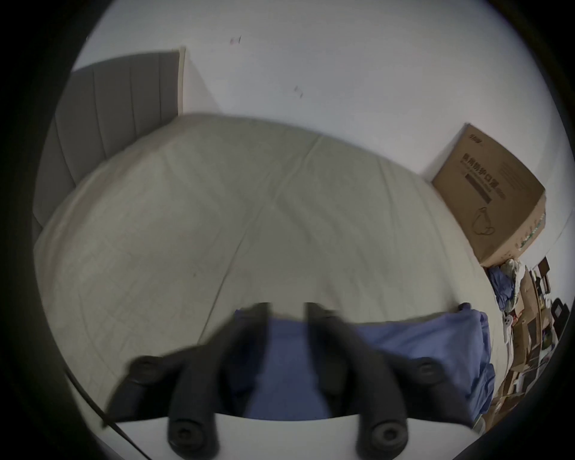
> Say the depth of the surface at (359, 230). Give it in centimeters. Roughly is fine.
31 cm.
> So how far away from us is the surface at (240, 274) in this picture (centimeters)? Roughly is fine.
20 cm.
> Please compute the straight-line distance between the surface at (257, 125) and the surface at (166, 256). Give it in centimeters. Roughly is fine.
60 cm.
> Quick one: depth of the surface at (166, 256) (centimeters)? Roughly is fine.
19 cm.
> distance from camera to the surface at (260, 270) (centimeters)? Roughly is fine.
21 cm.
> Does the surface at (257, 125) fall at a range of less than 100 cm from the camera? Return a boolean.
True
